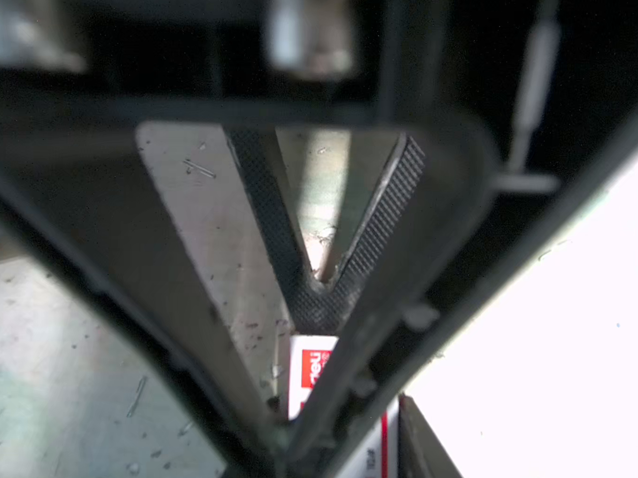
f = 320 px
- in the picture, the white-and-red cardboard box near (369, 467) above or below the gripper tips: Below.
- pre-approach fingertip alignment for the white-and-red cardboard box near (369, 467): Right 0.009 m, down 0.006 m.
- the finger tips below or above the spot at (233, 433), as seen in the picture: Above.
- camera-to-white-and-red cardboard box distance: 0.086 m.
